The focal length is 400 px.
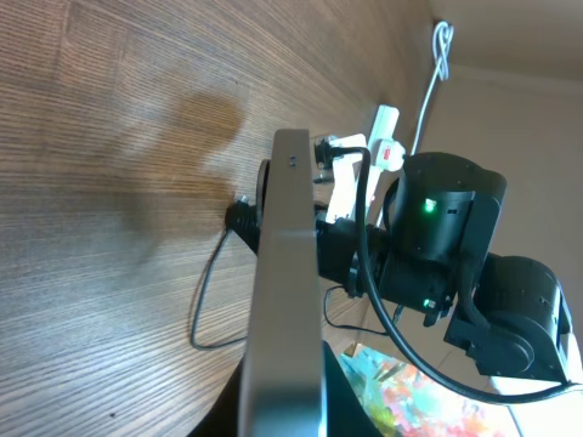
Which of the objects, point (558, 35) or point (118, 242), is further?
point (558, 35)

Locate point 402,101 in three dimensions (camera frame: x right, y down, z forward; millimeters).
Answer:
(215, -227, 763)

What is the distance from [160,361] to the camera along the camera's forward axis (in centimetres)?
36.8

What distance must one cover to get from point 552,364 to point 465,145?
31.50 inches

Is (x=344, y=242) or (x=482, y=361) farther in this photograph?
(x=344, y=242)

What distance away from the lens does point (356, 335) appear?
1080 mm

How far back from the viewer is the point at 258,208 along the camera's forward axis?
0.37 meters

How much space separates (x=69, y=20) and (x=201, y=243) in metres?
0.20

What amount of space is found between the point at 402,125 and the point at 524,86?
0.33 metres

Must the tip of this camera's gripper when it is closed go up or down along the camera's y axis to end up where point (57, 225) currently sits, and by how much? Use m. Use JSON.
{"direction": "up", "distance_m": 0.030}

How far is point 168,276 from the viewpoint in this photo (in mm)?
338

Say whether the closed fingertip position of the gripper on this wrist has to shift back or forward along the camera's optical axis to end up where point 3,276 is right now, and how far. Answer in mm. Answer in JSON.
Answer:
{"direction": "forward", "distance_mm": 124}

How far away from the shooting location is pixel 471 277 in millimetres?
268

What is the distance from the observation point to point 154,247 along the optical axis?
0.31 m

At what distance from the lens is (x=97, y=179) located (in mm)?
250

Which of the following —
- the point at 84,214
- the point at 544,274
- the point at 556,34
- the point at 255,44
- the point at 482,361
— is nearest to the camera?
the point at 84,214

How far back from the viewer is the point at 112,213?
269 millimetres

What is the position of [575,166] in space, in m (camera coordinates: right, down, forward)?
(0.628, -0.114, 0.863)

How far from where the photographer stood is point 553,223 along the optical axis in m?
0.89

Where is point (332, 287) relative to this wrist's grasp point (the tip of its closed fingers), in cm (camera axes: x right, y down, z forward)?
(7.8, 9.6, 65.3)

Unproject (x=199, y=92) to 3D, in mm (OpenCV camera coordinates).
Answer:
(-71, -97, 304)

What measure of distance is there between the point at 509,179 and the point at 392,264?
767 millimetres

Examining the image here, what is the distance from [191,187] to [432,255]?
19.7cm

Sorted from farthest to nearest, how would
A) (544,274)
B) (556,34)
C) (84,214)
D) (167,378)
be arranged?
1. (556,34)
2. (167,378)
3. (544,274)
4. (84,214)

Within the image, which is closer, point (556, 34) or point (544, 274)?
point (544, 274)

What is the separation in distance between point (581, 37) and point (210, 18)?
2.325 feet

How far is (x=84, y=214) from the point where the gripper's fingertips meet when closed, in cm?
20.7
